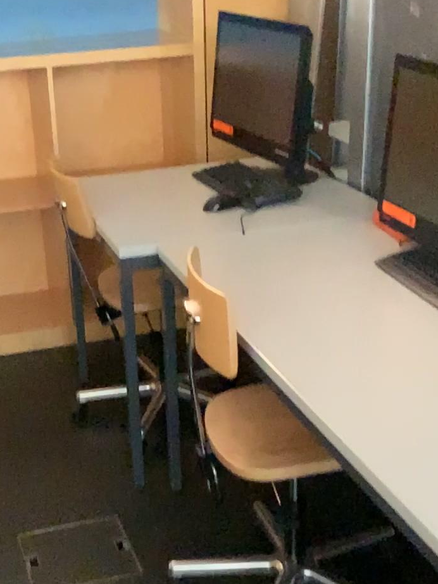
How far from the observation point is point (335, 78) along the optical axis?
3.68m

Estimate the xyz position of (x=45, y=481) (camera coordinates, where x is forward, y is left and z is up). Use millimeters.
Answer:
(2938, 512, -561)

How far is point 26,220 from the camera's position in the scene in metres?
4.10

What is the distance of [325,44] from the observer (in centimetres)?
367

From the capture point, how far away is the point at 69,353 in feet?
12.2

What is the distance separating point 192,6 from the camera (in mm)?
3688

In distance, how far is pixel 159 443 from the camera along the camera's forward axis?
2824mm

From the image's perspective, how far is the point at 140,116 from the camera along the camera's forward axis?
4.05 m

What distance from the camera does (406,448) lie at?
1.61m

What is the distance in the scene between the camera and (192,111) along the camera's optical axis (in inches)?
152

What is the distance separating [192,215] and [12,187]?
3.86 ft

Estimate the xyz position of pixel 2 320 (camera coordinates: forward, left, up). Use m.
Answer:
(3.97, 0.86, -0.11)

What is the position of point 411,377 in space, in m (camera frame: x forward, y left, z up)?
(1.86, -0.35, -0.16)
